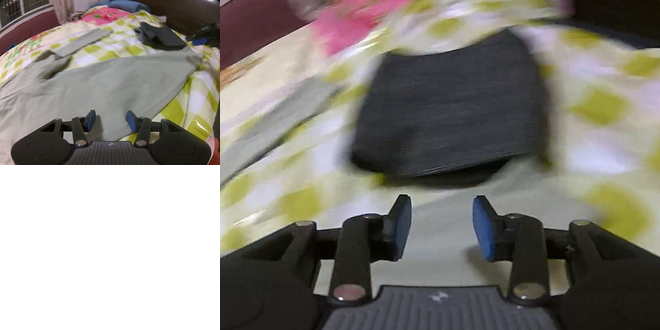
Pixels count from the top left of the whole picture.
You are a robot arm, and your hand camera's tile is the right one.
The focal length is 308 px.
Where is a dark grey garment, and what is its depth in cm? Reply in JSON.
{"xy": [451, 116], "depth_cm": 32.1}
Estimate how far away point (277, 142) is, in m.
0.466
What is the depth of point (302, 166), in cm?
37.7
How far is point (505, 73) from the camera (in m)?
0.340
